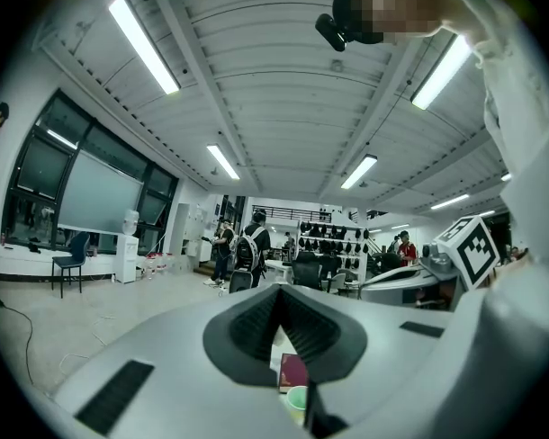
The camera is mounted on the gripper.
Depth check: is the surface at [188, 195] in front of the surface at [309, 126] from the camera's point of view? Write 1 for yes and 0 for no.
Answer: 0
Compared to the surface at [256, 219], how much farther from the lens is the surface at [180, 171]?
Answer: Along the optical axis, the surface at [180, 171] lies beyond the surface at [256, 219] by 1.21 meters.
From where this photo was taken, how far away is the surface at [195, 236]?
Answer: The surface at [195, 236] lies at roughly 3.56 meters from the camera.
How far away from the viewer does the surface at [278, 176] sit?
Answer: The distance from the camera to the surface at [278, 176] is 3.53 meters.
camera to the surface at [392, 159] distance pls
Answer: Relative to the camera, the surface at [392, 159] sits at a depth of 1.96 meters.
